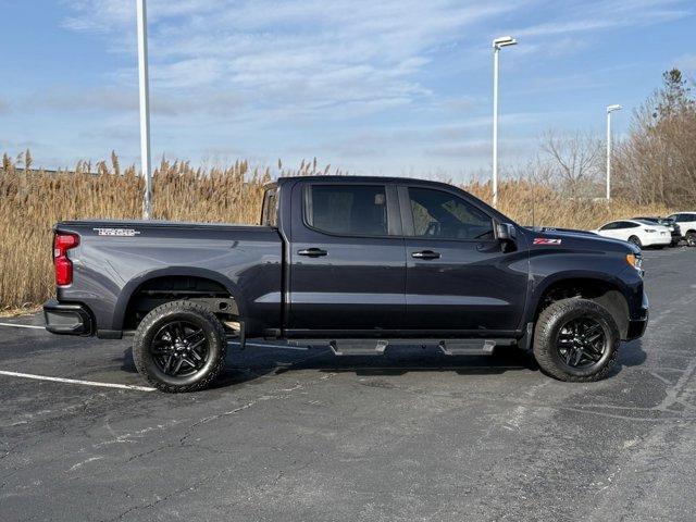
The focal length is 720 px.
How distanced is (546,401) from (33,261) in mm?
8840

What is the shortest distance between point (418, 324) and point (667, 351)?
11.6 feet

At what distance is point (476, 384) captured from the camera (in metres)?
6.77

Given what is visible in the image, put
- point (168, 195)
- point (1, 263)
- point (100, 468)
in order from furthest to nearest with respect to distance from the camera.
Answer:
point (168, 195) > point (1, 263) > point (100, 468)

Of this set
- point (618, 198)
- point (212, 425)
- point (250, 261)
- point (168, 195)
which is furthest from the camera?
point (618, 198)

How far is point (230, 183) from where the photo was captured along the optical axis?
16.7m

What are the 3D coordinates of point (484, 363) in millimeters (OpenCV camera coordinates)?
(1475, 1110, 7773)

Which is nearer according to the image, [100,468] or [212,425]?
[100,468]

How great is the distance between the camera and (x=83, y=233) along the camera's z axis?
6215 millimetres

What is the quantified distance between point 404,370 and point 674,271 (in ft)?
48.3

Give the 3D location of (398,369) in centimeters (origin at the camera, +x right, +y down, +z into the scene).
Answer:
(52, 112, 742)

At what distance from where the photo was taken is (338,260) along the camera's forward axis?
6.41 meters

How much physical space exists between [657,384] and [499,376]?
1.45 m

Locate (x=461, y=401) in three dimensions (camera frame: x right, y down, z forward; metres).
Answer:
(0.97, 1.20, 6.12)

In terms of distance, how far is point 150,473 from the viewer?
14.4ft

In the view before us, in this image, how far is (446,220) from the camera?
6.76 m

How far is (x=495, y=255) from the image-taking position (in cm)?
668

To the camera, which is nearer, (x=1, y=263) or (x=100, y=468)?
(x=100, y=468)

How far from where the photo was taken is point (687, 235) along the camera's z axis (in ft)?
111

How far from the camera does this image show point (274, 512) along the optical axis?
3838mm

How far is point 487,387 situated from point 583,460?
6.54ft

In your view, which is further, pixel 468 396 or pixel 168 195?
pixel 168 195

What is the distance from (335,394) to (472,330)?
143 cm
